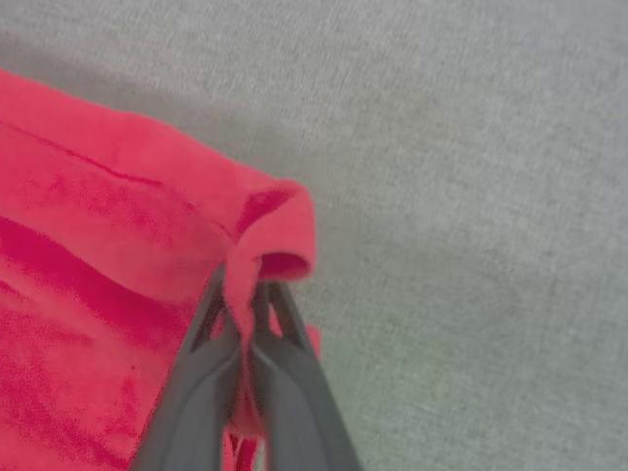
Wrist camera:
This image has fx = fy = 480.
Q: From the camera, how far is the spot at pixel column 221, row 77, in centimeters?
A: 19.5
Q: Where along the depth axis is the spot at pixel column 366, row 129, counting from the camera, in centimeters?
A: 20.0
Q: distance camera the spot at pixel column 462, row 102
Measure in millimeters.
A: 209
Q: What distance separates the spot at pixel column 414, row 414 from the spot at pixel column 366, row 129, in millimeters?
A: 110
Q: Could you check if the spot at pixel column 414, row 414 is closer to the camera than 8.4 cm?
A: no
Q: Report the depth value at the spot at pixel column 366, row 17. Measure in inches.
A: 8.3
